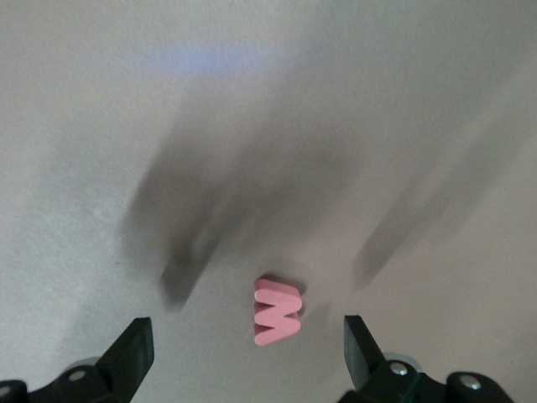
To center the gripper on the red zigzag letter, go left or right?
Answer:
Right
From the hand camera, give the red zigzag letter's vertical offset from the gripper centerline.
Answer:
Up 11 millimetres
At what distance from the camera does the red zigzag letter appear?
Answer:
159 millimetres
